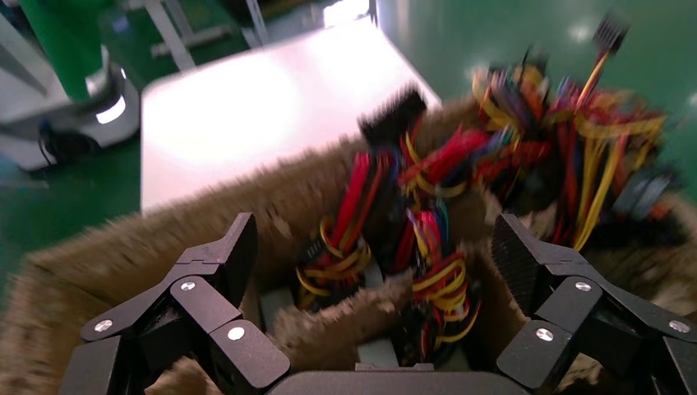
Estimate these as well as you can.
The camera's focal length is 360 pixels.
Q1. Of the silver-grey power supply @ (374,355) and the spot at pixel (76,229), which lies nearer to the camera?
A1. The silver-grey power supply @ (374,355)

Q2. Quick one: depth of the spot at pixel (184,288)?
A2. About 9.6 centimetres

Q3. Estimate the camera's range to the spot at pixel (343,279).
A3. About 27.2 centimetres

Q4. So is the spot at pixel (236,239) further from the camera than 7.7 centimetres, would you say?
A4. Yep

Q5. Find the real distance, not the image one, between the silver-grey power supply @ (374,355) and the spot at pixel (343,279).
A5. About 6.7 centimetres

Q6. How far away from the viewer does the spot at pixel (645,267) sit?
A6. About 22.6 centimetres

